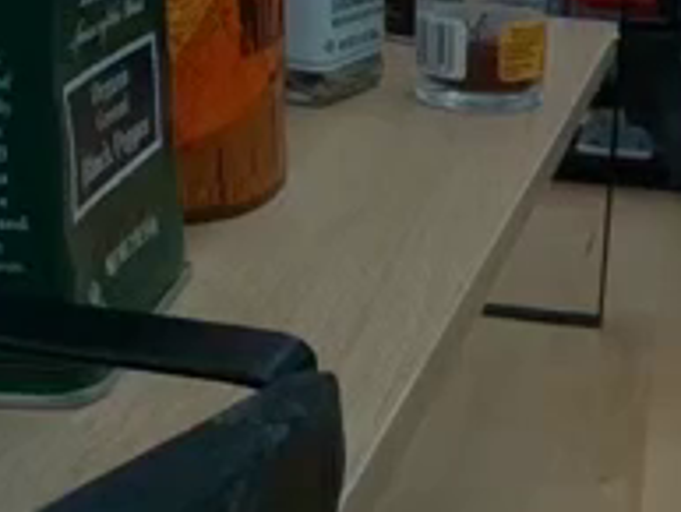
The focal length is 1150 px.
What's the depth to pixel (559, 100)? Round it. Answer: Roughly 37 cm from the viewpoint.
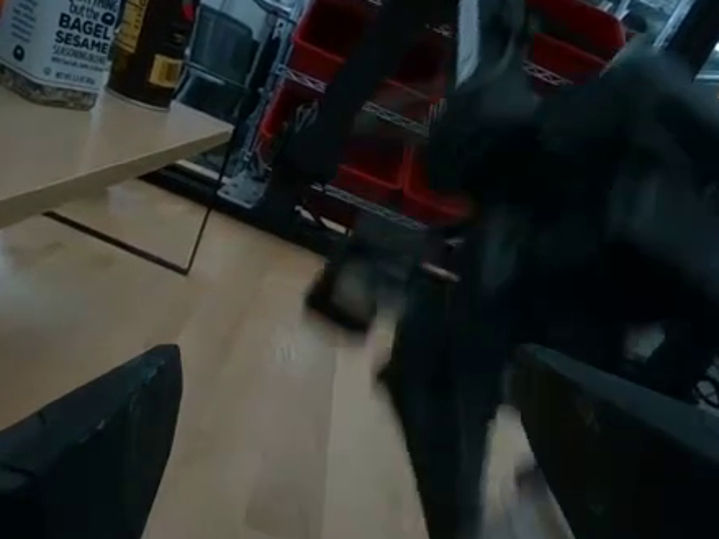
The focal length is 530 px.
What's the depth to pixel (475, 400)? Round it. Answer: Roughly 19 cm from the viewpoint.
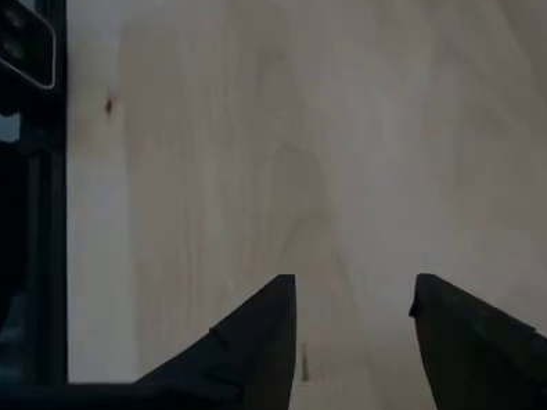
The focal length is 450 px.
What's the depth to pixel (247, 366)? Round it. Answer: Roughly 6 cm from the viewpoint.
